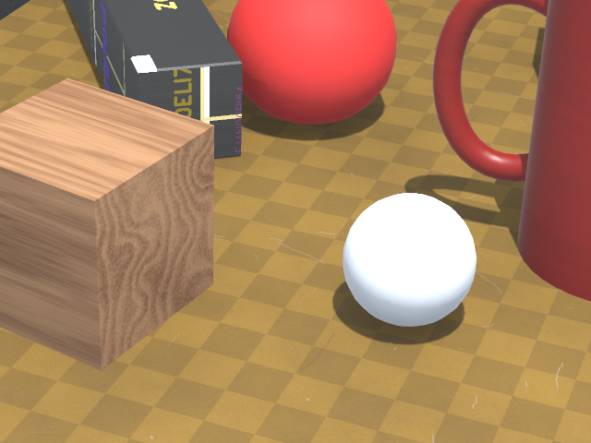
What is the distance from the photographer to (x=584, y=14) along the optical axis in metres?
0.450

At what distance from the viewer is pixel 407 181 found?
0.559m

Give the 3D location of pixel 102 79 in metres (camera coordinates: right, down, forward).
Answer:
(-0.083, -0.061, 0.629)

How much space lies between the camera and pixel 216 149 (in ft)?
1.859

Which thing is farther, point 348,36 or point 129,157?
point 348,36

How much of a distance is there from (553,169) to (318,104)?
0.393ft

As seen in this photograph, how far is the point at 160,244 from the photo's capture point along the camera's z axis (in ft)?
1.492

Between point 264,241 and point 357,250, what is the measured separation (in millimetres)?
68

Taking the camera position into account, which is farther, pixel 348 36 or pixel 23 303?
pixel 348 36

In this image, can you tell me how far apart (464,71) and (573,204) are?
18.2cm

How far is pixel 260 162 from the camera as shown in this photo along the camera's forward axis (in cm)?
56.8

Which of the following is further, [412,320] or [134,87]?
[134,87]

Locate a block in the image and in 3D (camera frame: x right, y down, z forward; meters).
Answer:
(101, 219), at (-0.056, -0.001, 0.423)

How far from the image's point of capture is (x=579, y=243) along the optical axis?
48.3cm

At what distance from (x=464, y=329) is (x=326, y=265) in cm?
5.8

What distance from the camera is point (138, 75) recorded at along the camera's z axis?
0.541 m

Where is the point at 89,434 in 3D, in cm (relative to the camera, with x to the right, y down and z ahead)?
(-6.0, 6.1, 42.1)

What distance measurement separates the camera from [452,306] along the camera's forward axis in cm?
45.9
